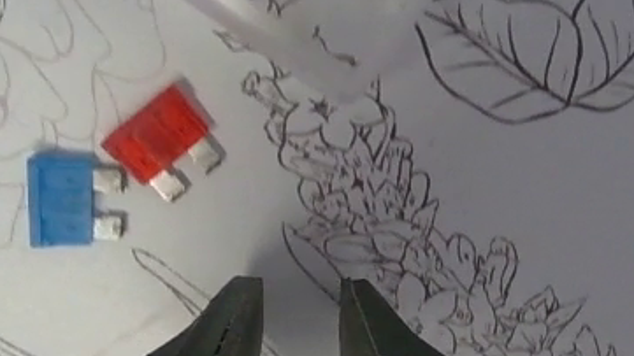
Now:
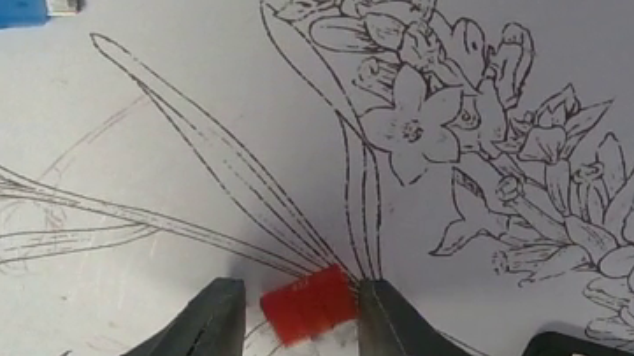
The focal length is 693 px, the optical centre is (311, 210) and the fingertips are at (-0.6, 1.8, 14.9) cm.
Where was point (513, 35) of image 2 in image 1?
[500, 247]
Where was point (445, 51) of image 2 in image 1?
[441, 261]
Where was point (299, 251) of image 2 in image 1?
out of view
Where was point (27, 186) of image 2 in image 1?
out of view
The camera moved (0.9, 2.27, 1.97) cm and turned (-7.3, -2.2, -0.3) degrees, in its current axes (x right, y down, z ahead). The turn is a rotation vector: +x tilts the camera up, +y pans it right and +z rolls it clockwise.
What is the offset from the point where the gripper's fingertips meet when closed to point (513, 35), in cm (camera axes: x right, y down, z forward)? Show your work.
In image 1: (500, 247)
Lens distortion: small
With the camera's turn undone = (500, 247) rotated by (7.3, 2.2, 0.3) degrees = (529, 160)
Shift in y = 160 − 35 = 125 px
Pixels from centre = 160 − 210 = -50 px
Depth = (focal length × move down − pixels from centre × move ahead) / shift = (693 × 2.27 − (-50) × 1.97) / 125 = (1573.11 − (-98.5)) / 125 = 1671.61 / 125 = 13.4 cm
Right of the camera = (x − centre x) × depth / focal length = (513 − 311) × 13.4 / 693 = 3.9 cm
Down from the camera = (y − centre y) × depth / focal length = (35 − 210) × 13.4 / 693 = -3.4 cm
From the fingertips = (right, down, depth) − fingertips = (3.9, -3.4, 13.4) − (-0.6, 1.8, 14.9) = (4.5, -5.2, -1.5) cm
Would closing now pinch that exact spot? no
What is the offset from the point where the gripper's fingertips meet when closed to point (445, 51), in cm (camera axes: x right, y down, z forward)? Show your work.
In image 1: (441, 261)
Lens distortion: small
With the camera's turn undone = (441, 261) rotated by (7.3, 2.2, 0.3) degrees = (469, 173)
Shift in y = 173 − 51 = 122 px
Pixels from centre = 173 − 210 = -37 px
Depth = (focal length × move down − pixels from centre × move ahead) / shift = (693 × 2.27 − (-37) × 1.97) / 122 = (1573.11 − (-72.89)) / 122 = 1646 / 122 = 13.5 cm
Right of the camera = (x − centre x) × depth / focal length = (445 − 311) × 13.5 / 693 = 2.6 cm
Down from the camera = (y − centre y) × depth / focal length = (51 − 210) × 13.5 / 693 = -3.1 cm
From the fingertips = (right, down, depth) − fingertips = (2.6, -3.1, 13.5) − (-0.6, 1.8, 14.9) = (3.2, -4.9, -1.4) cm
Would closing now pinch that exact spot? no
